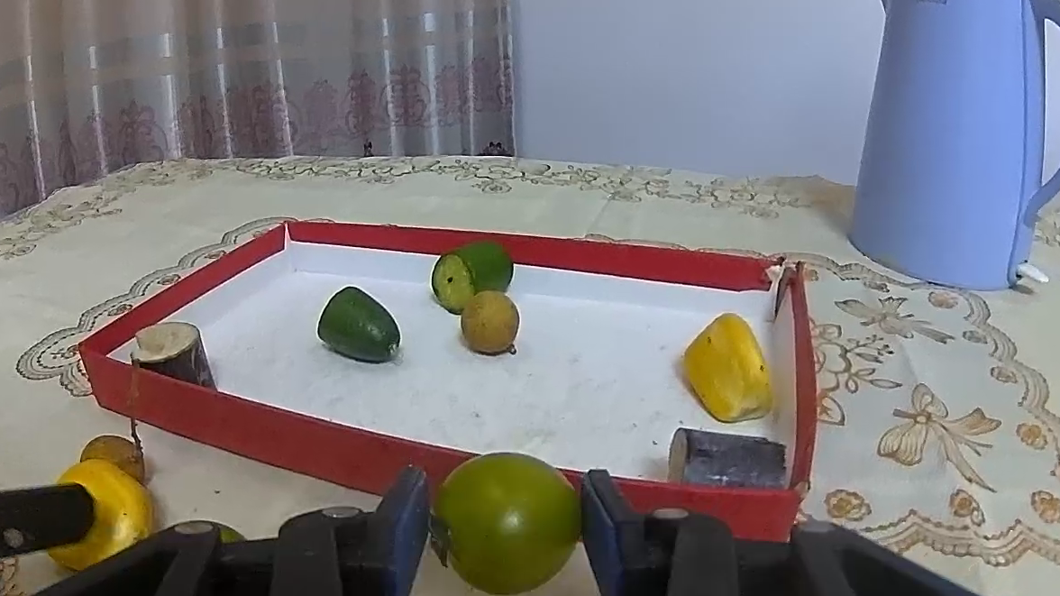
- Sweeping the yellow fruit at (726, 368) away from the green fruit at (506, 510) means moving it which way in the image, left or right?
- Right.
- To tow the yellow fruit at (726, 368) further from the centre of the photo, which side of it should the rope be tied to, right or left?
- Right.
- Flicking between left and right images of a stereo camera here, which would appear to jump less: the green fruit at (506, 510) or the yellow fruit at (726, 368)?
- The yellow fruit.
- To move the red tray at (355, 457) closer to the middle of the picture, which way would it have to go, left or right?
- Right.
